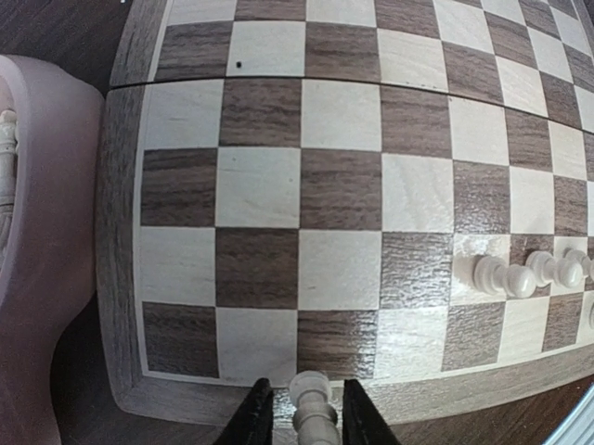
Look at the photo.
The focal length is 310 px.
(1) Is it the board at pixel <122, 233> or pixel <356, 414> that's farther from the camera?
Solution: I'd go with the board at pixel <122, 233>.
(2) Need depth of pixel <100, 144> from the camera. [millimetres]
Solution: About 108 millimetres.
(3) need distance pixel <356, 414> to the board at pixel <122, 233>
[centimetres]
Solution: Roughly 10.4 centimetres in a straight line.
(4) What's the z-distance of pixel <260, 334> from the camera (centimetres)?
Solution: It's about 11.2 centimetres away.
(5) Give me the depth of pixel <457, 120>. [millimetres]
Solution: About 115 millimetres from the camera.
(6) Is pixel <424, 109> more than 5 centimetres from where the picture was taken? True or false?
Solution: true
